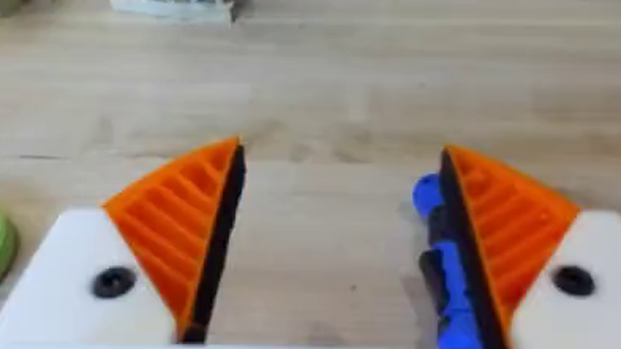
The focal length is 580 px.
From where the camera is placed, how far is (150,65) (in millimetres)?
498

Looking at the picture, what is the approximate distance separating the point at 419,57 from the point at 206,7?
20.6 centimetres

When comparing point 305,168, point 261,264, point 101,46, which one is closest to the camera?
point 261,264

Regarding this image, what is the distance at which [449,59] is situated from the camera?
485mm

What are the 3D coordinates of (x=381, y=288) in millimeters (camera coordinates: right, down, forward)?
(41, 65, 335)

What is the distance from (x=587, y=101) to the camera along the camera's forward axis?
1.437 ft

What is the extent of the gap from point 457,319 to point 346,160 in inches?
6.16

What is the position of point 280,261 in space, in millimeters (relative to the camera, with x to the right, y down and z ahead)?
(-18, 51, 351)

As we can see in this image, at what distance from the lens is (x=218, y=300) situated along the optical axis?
1.102 ft

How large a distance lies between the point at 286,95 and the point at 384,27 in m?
0.13

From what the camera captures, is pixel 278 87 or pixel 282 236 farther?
pixel 278 87

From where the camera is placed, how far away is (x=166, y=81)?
0.48 metres

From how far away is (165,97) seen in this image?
46.7cm

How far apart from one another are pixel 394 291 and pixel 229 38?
0.29 meters

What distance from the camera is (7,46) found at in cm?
53.2

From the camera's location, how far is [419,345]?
31.1 cm

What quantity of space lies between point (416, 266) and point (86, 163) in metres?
0.24

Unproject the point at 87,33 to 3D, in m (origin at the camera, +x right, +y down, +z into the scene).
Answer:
(-0.208, -0.132, 0.541)

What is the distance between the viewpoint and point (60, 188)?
402mm

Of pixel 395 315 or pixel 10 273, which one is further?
pixel 10 273

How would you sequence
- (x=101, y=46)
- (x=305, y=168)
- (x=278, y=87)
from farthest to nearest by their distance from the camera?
(x=101, y=46) → (x=278, y=87) → (x=305, y=168)

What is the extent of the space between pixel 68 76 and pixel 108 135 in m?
0.09

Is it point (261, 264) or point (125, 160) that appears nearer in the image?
point (261, 264)
